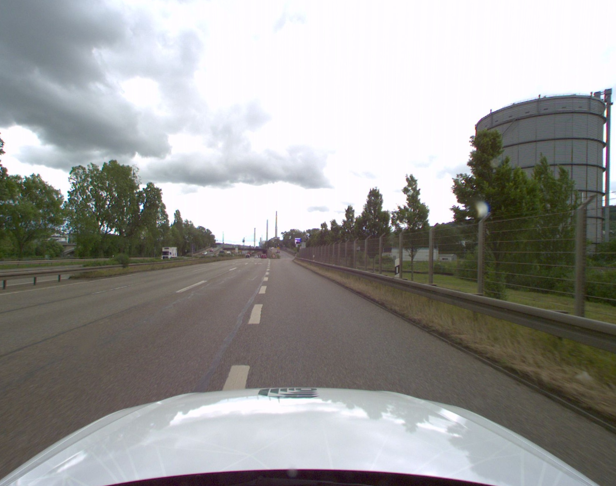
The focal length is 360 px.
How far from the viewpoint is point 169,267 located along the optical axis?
3630cm

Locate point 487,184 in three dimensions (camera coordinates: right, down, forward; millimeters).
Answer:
(6083, -1953, 12749)

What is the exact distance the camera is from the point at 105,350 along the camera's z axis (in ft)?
17.7

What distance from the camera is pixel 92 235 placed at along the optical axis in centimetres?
6517

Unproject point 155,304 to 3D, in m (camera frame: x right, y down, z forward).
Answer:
(-4.65, 1.86, 10.57)

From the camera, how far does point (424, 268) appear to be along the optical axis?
10.9m

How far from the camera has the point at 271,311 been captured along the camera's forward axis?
9.35 m

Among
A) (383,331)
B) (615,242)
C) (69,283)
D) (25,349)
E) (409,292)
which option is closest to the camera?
(615,242)

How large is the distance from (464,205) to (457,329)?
747 centimetres

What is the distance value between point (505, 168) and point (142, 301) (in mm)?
12508

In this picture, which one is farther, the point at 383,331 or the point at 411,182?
the point at 411,182

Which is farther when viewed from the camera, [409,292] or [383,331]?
[409,292]

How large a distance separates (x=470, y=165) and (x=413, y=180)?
7.40 metres

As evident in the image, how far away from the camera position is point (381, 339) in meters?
6.32

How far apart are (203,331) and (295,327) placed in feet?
6.13

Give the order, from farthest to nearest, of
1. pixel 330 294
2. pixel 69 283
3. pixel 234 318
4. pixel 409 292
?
1. pixel 69 283
2. pixel 330 294
3. pixel 409 292
4. pixel 234 318

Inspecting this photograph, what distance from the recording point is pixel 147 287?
1641 centimetres

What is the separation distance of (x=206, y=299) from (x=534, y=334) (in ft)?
30.8

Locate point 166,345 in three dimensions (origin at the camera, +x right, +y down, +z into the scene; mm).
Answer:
(-2360, 1703, 5799)

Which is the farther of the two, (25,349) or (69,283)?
(69,283)

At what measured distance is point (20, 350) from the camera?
5.33m

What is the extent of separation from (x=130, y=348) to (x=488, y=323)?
19.5 ft

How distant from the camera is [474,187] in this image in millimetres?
13362
